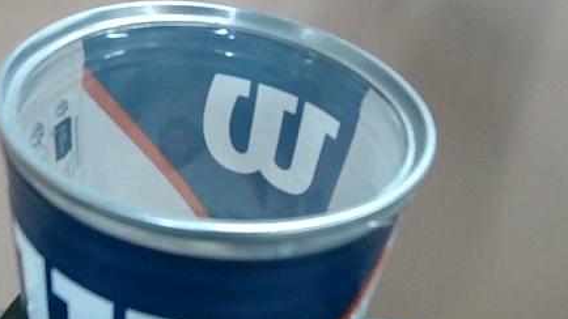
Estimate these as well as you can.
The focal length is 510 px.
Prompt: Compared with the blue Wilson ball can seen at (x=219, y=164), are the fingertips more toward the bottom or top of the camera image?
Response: Bottom

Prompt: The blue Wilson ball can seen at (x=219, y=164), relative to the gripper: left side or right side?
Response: Right

